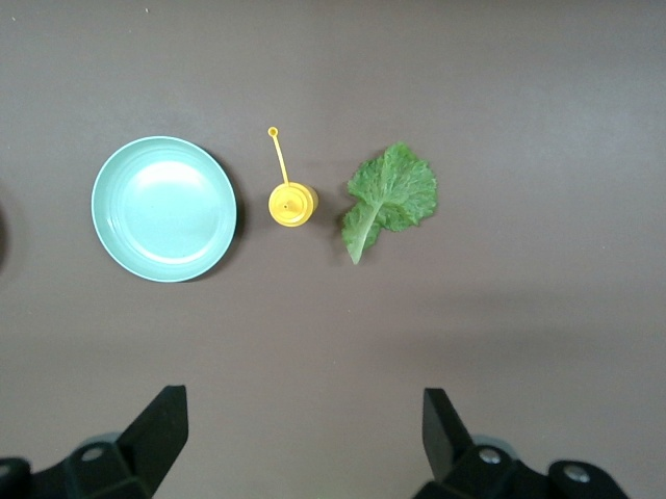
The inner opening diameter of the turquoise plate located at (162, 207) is 18.7 centimetres.
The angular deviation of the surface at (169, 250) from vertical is 87°.
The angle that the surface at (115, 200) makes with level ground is 24°.
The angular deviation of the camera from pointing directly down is 8°.
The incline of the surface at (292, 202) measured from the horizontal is 8°.
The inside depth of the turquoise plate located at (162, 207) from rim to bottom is 2.1 centimetres.
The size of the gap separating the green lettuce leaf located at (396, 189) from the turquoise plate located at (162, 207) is 14.5 centimetres.
